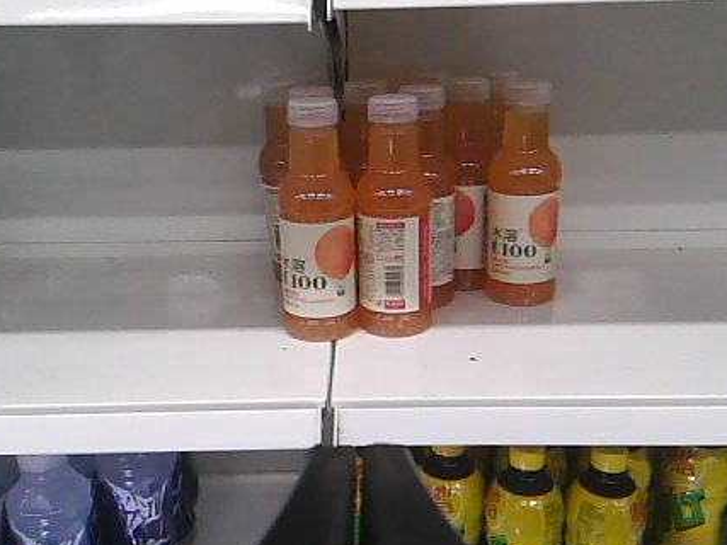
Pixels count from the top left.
shallower of the surface at (658, 41) and the surface at (554, 183):
the surface at (554, 183)
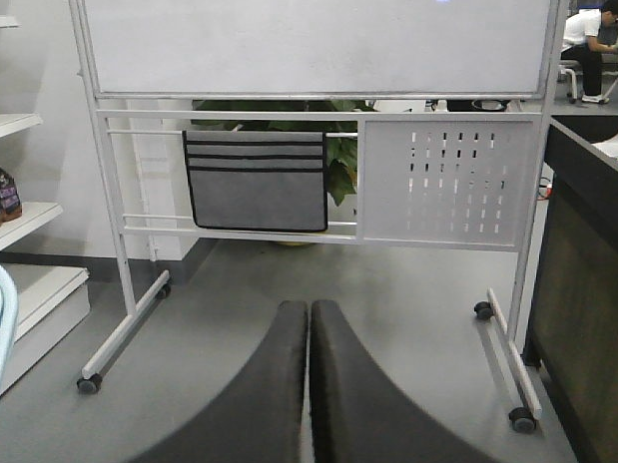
shallower of the surface at (575, 403) and the surface at (265, 183):
the surface at (575, 403)
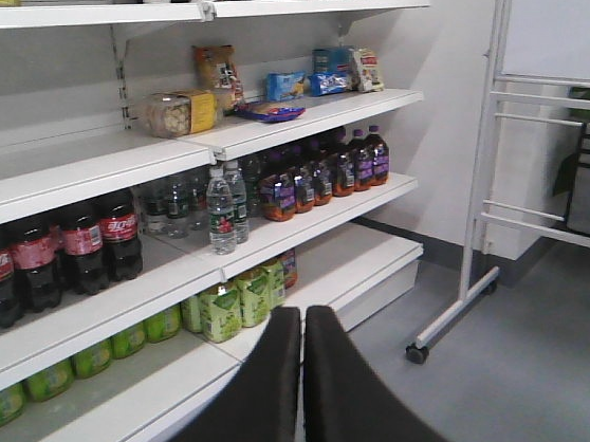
shallower of the surface at (55, 320) and the surface at (508, 134):
the surface at (55, 320)
